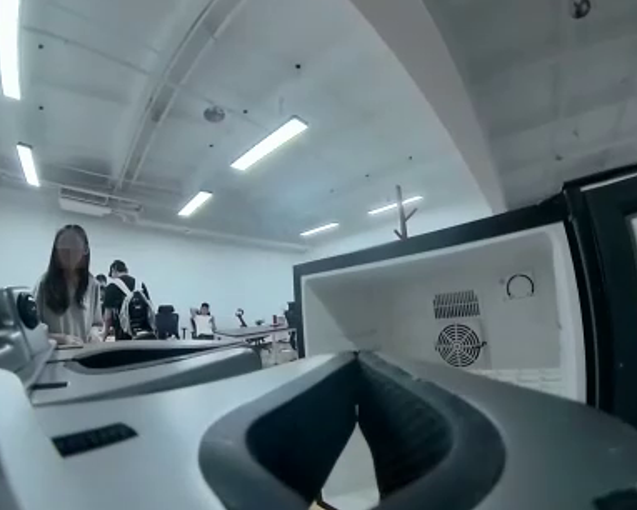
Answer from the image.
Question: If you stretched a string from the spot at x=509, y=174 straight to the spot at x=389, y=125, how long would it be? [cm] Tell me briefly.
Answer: The distance of the spot at x=509, y=174 from the spot at x=389, y=125 is about 245.6 centimeters.

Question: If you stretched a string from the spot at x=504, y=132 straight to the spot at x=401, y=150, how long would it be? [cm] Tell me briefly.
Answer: The distance of the spot at x=504, y=132 from the spot at x=401, y=150 is about 171.0 centimeters.

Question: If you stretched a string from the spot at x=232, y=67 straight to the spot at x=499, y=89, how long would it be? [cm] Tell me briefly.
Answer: The distance of the spot at x=232, y=67 from the spot at x=499, y=89 is about 314.6 centimeters.

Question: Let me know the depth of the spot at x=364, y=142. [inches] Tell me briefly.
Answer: The spot at x=364, y=142 sits 146.1 inches from the camera.

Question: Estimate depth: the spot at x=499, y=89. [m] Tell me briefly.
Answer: The camera sees the spot at x=499, y=89 at a depth of 2.193 meters.

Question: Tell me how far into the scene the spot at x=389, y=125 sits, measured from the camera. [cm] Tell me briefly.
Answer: The range from the camera to the spot at x=389, y=125 is 329.9 centimeters.

